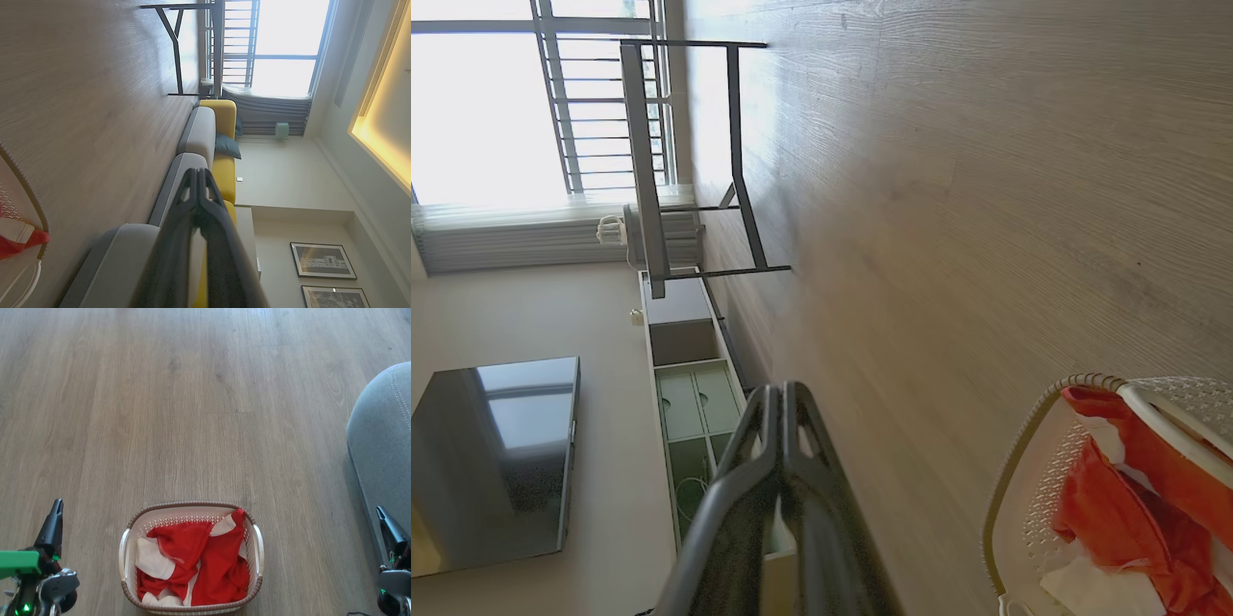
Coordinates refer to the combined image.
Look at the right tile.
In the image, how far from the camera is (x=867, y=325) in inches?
43.18

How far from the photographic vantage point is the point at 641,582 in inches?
61.37

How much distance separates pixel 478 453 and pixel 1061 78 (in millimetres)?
2276

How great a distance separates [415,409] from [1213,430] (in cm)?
289.3

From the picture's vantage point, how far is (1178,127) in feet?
1.466

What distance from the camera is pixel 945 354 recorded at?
82.1cm

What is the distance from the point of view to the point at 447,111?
2.977 metres

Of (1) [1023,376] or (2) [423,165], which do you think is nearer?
(1) [1023,376]

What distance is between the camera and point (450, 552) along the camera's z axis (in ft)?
4.764

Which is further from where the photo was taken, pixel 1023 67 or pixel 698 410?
pixel 698 410

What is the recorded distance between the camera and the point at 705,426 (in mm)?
1708

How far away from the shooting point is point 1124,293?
1.678 feet

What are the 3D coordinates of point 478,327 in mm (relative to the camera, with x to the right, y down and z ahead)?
(-2102, 117, 2704)

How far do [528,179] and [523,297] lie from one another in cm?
95.9

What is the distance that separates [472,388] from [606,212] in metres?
1.673

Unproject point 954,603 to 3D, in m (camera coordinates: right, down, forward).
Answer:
(0.239, 0.539, 0.869)

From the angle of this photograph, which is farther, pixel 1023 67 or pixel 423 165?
pixel 423 165
